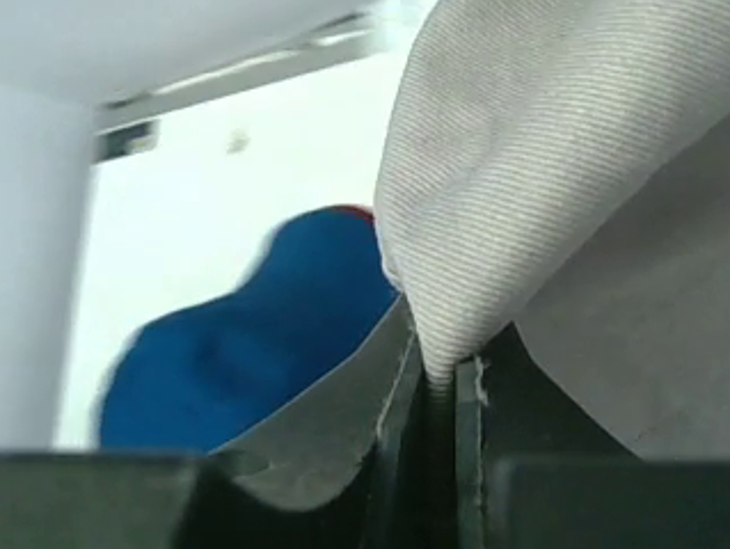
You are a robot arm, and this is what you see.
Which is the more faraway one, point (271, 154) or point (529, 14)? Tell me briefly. Farther: point (271, 154)
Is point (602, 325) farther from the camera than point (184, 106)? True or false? False.
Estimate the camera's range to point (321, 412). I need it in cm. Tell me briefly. Looks like 9.2 cm.
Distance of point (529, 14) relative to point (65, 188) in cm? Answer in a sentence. My estimate is 103.0 cm.
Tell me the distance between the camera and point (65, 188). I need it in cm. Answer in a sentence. Point (65, 188) sits about 108.5 cm away.
